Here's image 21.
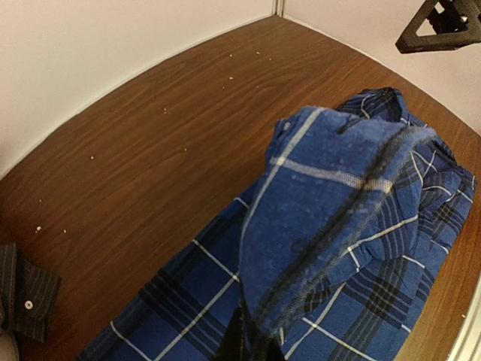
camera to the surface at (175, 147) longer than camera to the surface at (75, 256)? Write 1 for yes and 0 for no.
1
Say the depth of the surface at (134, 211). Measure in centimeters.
About 30.0 centimeters
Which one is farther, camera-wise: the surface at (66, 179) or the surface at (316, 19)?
The surface at (316, 19)
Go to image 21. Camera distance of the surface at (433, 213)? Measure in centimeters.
About 28.7 centimeters
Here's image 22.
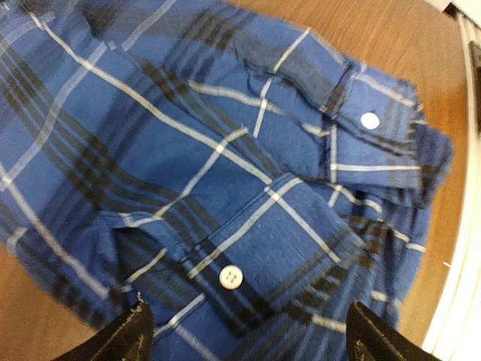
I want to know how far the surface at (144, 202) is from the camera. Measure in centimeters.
About 13.0 centimeters
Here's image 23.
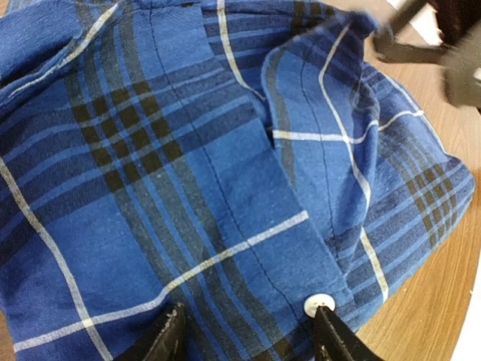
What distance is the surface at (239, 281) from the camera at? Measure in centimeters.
About 9.1 centimeters
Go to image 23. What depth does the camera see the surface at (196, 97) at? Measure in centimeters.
About 10.8 centimeters
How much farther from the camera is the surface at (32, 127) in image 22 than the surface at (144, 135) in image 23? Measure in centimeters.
3.6 centimeters
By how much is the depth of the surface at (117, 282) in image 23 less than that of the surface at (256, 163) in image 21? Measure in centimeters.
26.0 centimeters
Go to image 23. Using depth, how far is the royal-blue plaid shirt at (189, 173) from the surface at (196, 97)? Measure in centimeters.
About 3.6 centimeters
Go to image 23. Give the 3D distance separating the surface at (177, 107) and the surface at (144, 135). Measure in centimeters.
About 1.9 centimeters
